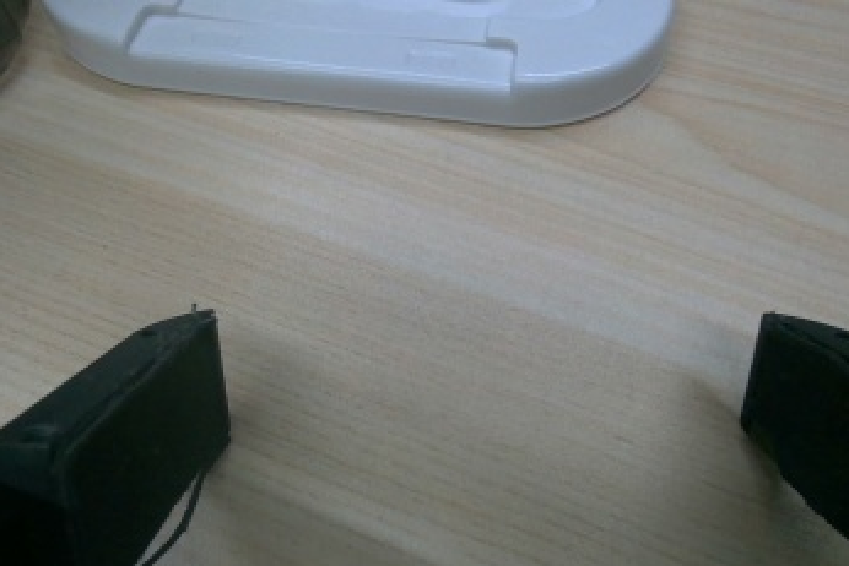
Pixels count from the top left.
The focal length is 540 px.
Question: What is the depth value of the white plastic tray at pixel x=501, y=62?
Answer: 0.125 metres

